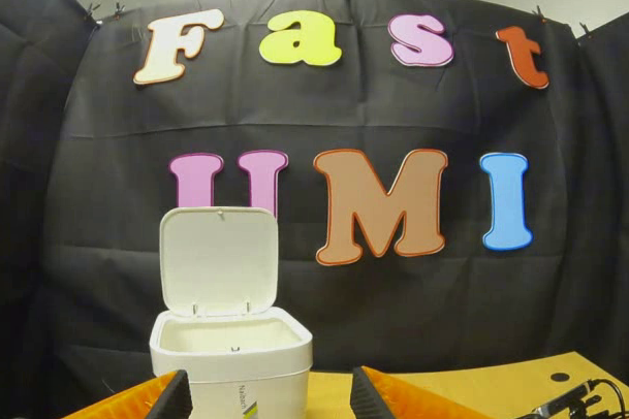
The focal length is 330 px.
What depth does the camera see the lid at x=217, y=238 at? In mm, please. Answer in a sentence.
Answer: The camera sees the lid at x=217, y=238 at a depth of 502 millimeters.
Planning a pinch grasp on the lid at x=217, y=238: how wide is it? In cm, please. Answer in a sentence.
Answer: Width-wise, the lid at x=217, y=238 comes in at 18.9 centimeters.
